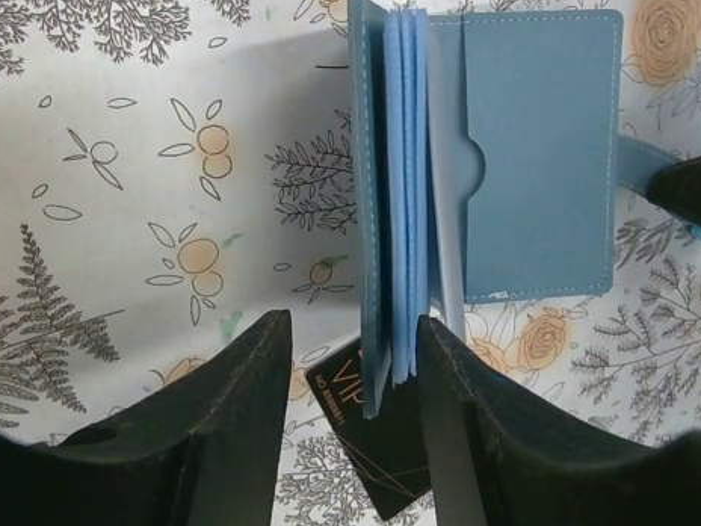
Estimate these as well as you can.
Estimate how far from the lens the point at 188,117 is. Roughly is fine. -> about 18 cm
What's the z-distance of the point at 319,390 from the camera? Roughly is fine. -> about 22 cm
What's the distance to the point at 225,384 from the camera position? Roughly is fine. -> about 10 cm
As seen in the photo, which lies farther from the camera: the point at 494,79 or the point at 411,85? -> the point at 494,79
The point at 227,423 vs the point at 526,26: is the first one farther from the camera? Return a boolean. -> false
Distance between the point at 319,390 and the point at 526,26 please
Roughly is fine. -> about 15 cm
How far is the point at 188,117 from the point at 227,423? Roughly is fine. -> about 12 cm
